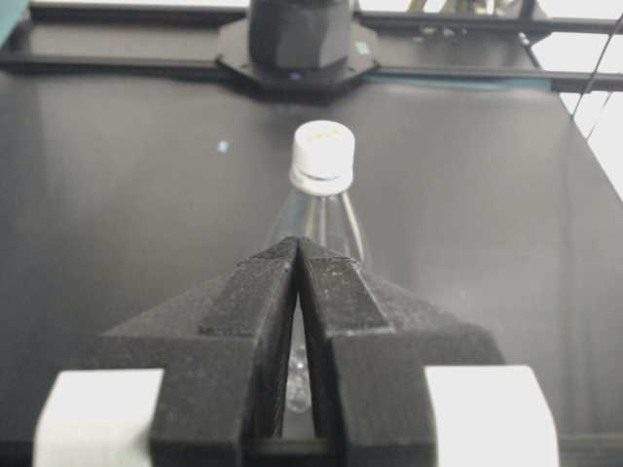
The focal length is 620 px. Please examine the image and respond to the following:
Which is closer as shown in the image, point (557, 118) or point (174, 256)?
point (174, 256)

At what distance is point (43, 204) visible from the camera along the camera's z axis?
1.653 feet

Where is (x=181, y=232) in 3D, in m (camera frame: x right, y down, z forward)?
(-0.092, 0.002, 0.481)

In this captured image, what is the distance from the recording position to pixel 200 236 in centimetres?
47.7

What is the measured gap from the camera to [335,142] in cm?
28.1

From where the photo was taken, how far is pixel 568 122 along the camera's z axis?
2.119ft

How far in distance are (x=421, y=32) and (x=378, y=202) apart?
1.229 feet

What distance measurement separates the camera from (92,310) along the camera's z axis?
41.4 cm

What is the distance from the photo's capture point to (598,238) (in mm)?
491

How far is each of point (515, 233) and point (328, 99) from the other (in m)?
0.262

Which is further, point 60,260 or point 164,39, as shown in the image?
point 164,39

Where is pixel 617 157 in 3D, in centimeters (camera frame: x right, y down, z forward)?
(30.1, -6.9, 58.4)

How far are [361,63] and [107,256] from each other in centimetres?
35.5

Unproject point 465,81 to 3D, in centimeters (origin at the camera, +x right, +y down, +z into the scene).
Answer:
(18.7, -16.7, 69.6)

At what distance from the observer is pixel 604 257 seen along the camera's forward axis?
474 millimetres

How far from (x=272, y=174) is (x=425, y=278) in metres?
0.173

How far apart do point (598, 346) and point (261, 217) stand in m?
0.260

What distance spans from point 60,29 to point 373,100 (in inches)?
15.65

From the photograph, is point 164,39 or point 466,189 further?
point 164,39

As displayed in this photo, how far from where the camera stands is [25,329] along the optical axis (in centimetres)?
40.1

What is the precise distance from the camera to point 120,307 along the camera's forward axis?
417 millimetres
